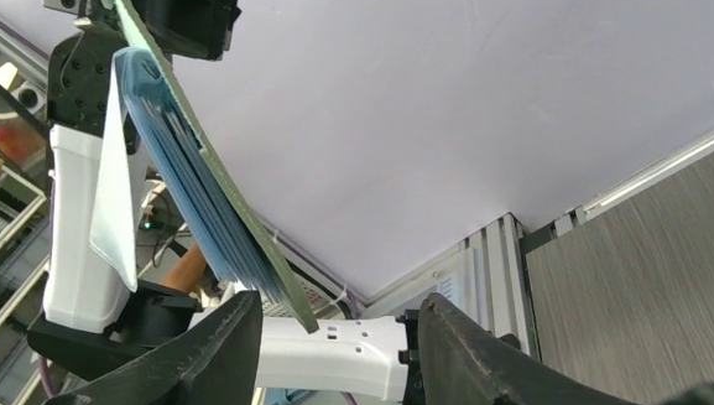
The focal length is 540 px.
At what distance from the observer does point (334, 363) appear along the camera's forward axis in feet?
1.470

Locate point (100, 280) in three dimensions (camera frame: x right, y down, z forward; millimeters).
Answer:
(-198, 60, 406)

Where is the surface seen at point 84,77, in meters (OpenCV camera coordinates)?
(-0.162, -0.074, 0.318)

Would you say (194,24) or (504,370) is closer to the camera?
(504,370)

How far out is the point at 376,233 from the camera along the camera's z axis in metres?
0.809

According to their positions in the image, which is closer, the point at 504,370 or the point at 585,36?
the point at 504,370

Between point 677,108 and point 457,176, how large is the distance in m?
0.267

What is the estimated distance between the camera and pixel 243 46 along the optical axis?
659 mm

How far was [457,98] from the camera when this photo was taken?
26.13 inches

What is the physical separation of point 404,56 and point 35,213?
3982 mm

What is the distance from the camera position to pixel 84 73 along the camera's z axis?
0.317 meters

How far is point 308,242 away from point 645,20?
526 mm

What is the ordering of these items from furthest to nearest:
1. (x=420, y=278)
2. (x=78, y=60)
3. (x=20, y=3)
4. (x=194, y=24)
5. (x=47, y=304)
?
(x=420, y=278) → (x=20, y=3) → (x=47, y=304) → (x=78, y=60) → (x=194, y=24)

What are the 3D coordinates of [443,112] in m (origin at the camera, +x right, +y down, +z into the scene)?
(0.108, -0.111, 0.677)

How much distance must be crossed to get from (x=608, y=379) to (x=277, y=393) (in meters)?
0.569

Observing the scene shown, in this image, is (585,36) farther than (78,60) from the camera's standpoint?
Yes

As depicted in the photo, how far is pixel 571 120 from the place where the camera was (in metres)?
0.659

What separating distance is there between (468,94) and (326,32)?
0.185m

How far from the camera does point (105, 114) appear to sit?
1.022 ft

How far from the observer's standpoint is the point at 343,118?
0.700m

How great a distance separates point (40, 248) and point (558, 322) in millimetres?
4064

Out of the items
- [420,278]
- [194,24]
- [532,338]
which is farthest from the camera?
[420,278]

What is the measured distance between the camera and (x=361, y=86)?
670 millimetres
